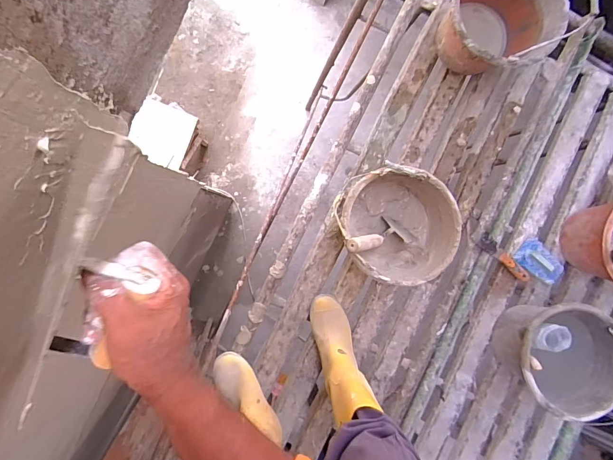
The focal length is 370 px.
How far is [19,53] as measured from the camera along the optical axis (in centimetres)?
18.4

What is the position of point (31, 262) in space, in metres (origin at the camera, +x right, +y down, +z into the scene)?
(-0.232, 0.027, 0.297)

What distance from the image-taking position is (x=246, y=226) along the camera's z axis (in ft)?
9.077

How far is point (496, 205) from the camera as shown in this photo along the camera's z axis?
1.117 meters

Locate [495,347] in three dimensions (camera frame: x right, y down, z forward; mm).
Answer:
(540, 336, 1109)

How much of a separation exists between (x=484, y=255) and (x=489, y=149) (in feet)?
1.028

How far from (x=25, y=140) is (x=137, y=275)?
127mm

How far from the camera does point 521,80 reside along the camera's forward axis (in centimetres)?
112.0

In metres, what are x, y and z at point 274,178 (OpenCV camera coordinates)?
(-0.256, -0.402, 2.830)

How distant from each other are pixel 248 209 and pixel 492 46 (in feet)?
6.576

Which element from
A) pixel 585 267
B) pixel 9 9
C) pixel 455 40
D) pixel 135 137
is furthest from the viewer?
pixel 135 137

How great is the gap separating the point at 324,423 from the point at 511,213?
0.810m

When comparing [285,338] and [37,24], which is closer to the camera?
[37,24]

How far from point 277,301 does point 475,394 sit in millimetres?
625

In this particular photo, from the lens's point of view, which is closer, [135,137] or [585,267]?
[585,267]

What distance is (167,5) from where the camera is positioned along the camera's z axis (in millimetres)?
327

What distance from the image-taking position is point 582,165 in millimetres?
1182

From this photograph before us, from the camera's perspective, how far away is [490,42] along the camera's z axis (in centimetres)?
108.9

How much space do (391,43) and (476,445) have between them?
3.856 feet

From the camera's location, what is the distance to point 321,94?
7.616 ft

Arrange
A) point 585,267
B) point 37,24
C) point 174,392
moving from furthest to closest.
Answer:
point 585,267, point 174,392, point 37,24

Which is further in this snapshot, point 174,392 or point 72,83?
point 174,392

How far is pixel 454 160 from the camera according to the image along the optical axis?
3.547 ft
